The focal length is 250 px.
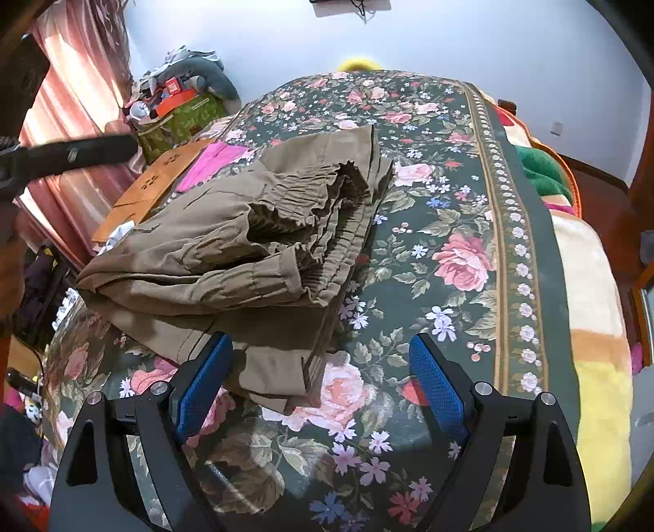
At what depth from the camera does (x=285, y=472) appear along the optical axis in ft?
0.280

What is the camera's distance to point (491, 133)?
301 millimetres

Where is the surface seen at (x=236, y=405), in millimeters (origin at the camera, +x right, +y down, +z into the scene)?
(-40, 64, 105)

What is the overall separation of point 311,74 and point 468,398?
168.9cm

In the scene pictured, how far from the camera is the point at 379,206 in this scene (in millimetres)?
259

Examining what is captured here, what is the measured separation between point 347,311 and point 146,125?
1.904 m

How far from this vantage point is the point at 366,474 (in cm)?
8.5

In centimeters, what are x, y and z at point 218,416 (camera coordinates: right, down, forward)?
(-4.9, 6.9, 10.0)

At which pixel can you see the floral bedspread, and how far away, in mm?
(450,197), 239 mm

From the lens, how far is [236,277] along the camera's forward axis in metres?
0.100

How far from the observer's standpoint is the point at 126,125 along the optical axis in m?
1.241

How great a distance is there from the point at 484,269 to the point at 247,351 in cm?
17.2

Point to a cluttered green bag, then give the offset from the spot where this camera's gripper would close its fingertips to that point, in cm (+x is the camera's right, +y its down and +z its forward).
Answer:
(184, 115), offset (-85.2, -102.2, 107.2)

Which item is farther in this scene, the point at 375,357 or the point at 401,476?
the point at 375,357

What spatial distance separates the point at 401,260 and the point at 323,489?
172 millimetres

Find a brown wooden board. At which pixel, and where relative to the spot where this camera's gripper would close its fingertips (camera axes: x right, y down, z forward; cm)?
[151,184], offset (-57.6, -33.4, 56.0)

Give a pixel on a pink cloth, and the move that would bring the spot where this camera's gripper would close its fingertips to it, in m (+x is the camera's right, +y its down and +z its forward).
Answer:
(217, 158), offset (-0.251, -0.314, 0.409)

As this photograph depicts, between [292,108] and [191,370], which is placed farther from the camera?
[292,108]

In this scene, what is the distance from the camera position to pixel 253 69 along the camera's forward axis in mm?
1229

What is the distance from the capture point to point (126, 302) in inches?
4.67

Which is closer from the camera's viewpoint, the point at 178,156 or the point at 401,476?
the point at 401,476
